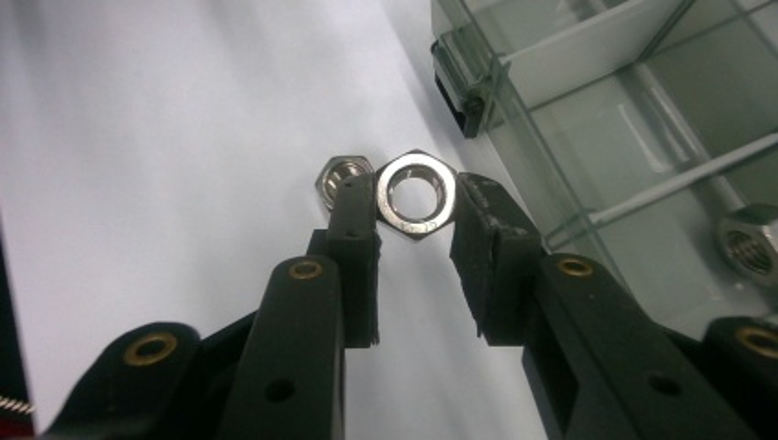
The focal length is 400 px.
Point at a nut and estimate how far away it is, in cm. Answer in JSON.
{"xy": [747, 233], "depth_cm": 11.5}
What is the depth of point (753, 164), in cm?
11.9
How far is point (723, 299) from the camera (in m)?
0.127
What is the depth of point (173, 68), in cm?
17.0
